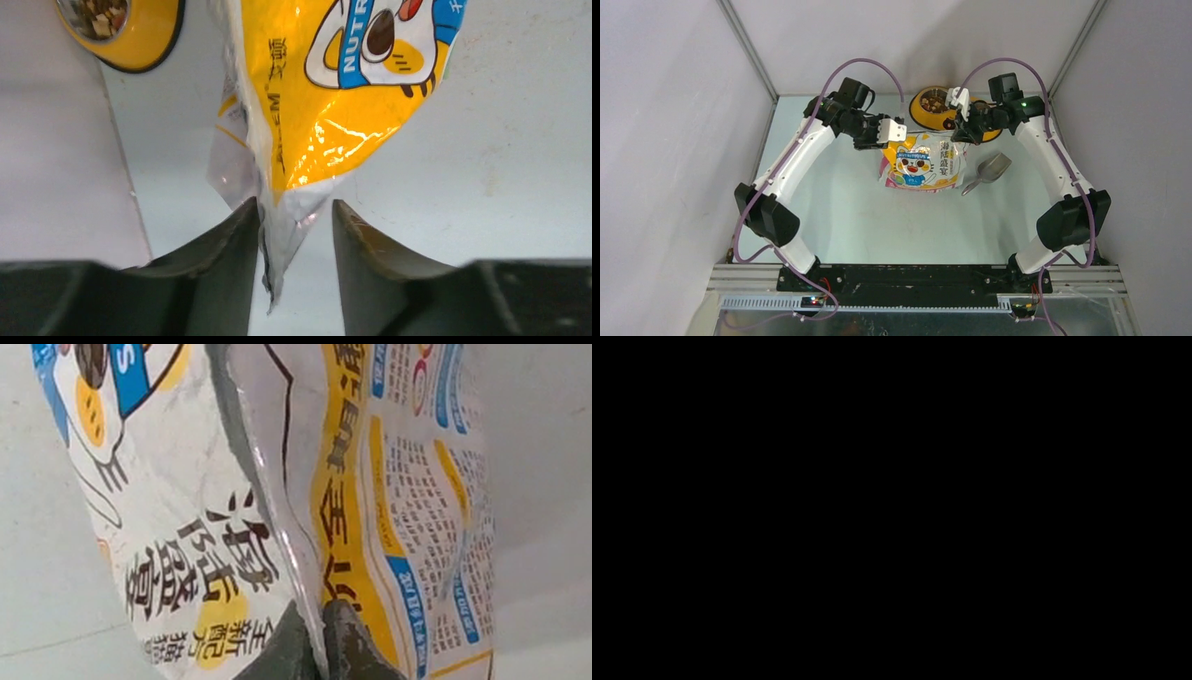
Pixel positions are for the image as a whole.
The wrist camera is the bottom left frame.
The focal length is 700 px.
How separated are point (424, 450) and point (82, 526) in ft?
0.757

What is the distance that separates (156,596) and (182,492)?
44mm

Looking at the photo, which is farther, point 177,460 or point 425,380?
point 425,380

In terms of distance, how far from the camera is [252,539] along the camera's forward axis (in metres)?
0.161

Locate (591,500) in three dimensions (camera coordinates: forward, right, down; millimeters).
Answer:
(393, 169, -6)

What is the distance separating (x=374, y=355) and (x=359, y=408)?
2.0 centimetres

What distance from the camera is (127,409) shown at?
19.5cm

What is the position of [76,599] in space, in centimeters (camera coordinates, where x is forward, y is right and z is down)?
(39.0, -12.1, 4.9)

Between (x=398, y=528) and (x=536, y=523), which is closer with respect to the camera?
(x=398, y=528)

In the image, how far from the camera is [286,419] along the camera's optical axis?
0.139 m

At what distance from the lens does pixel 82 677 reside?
1.268 ft

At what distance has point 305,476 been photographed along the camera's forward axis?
14.2cm

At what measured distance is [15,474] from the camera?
1.293ft

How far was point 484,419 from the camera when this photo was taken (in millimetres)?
396

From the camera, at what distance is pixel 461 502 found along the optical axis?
24.9 cm

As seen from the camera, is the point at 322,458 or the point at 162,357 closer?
the point at 322,458

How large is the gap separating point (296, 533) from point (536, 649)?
0.300 meters

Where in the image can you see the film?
[288, 523]
